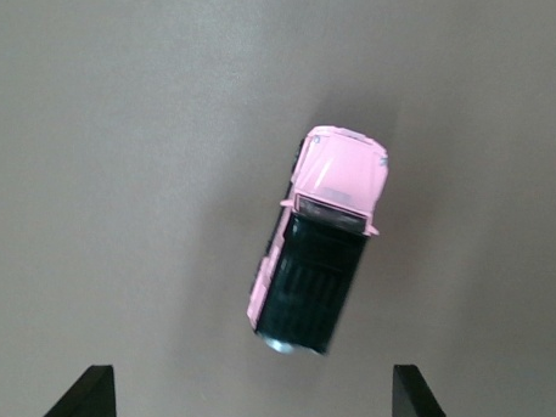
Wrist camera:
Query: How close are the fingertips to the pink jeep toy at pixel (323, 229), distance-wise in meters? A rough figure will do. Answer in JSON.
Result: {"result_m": 0.10}
